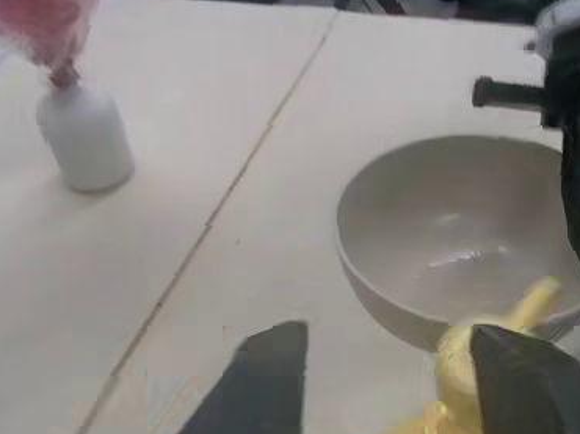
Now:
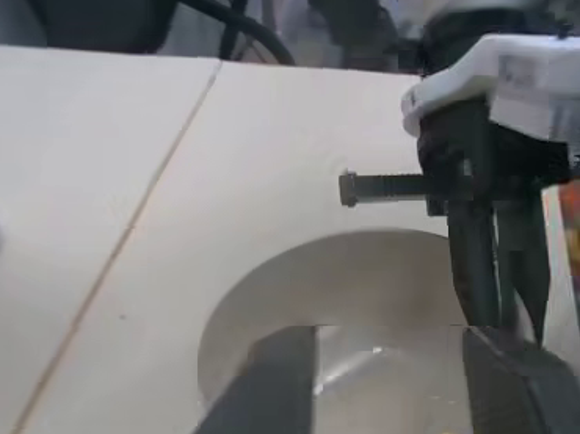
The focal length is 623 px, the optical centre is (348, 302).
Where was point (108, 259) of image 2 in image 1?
[229, 186]
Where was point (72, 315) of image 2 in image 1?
[196, 234]
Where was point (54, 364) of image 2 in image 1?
[178, 274]
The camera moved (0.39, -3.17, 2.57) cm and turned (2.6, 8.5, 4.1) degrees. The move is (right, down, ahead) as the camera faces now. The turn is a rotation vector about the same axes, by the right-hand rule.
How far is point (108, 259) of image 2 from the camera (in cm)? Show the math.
Match in image 1: (229, 186)
Lens distortion: small
Corrected for the turn = (229, 186) rotated by (-2.6, -8.5, -4.1) degrees = (124, 223)
Disparity in y = 223 - 259 = -36 px
Pixels from centre = 223 - 302 = -79 px
Depth = (focal length * move down - pixels from centre * move ahead) / disparity = (623 * (-3.17) - (-79) * 2.57) / (-36) = (-1974.91 - (-203.03)) / (-36) = -1771.88 / (-36) = 49.2 cm
